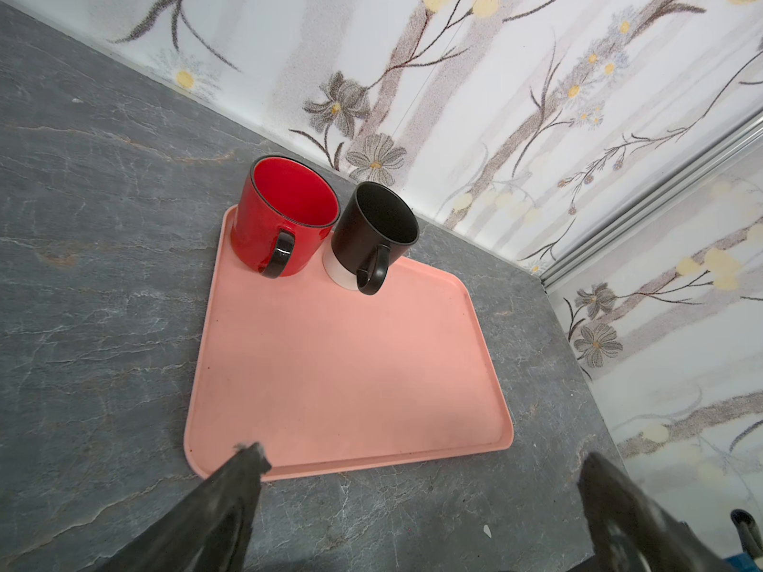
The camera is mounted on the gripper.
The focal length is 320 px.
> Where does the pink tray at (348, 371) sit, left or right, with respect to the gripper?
left
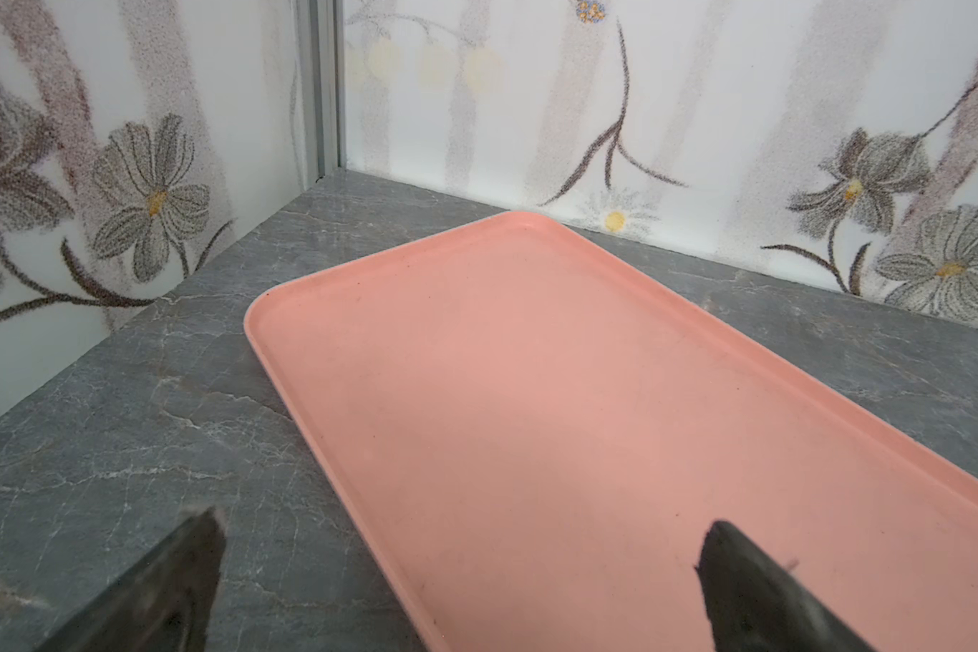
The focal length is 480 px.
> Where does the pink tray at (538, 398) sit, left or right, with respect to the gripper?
right
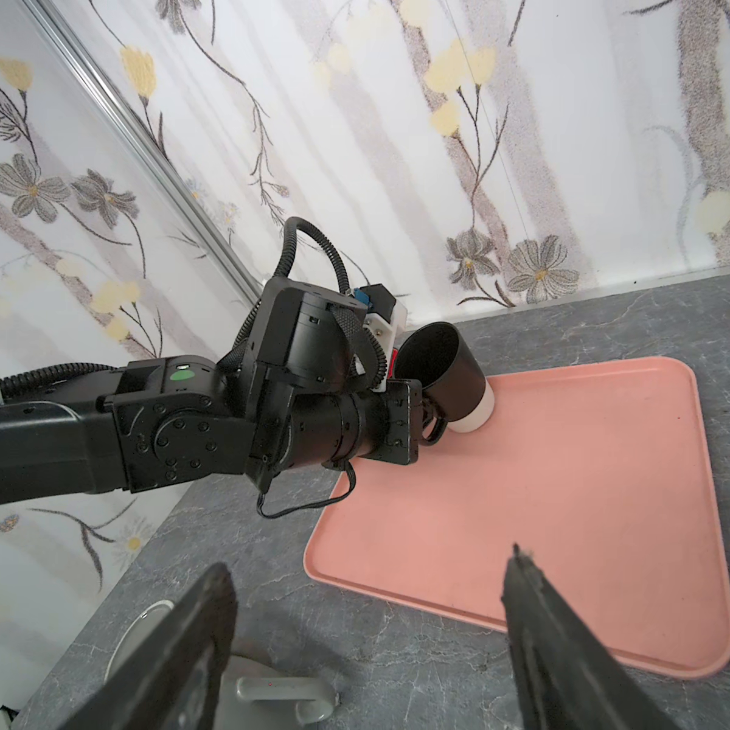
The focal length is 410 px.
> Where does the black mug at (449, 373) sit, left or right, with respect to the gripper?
right
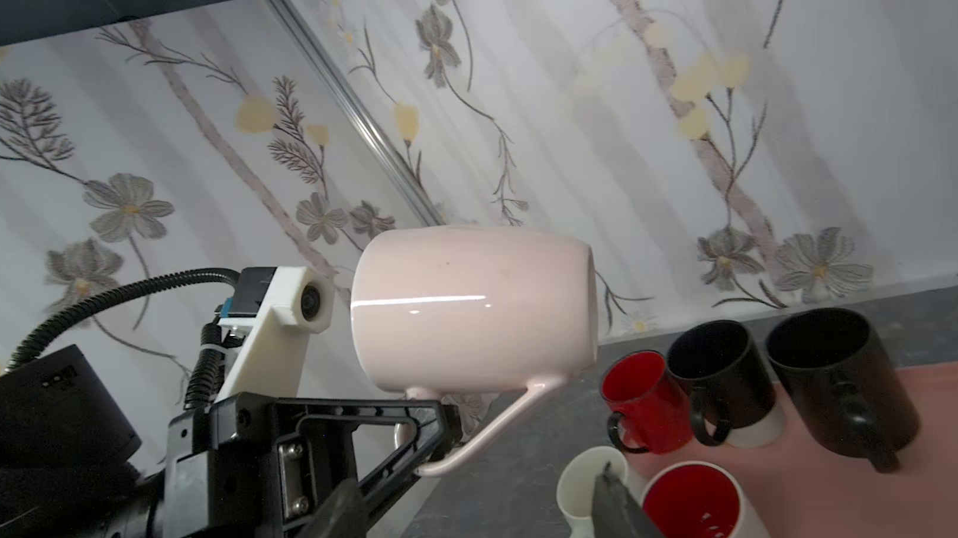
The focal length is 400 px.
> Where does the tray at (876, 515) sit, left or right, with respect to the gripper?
right
